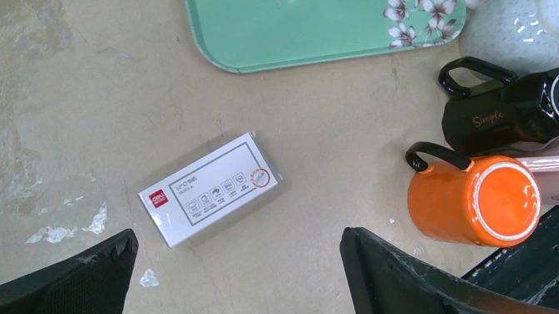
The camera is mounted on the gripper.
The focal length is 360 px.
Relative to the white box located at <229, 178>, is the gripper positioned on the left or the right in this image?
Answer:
right
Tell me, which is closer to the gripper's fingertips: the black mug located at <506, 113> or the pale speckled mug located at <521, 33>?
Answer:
black mug
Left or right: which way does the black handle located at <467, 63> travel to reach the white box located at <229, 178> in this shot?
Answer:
left
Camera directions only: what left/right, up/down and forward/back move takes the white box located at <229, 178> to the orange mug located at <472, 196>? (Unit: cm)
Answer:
right: 21.1 / down: 1.6 / back: 0.9
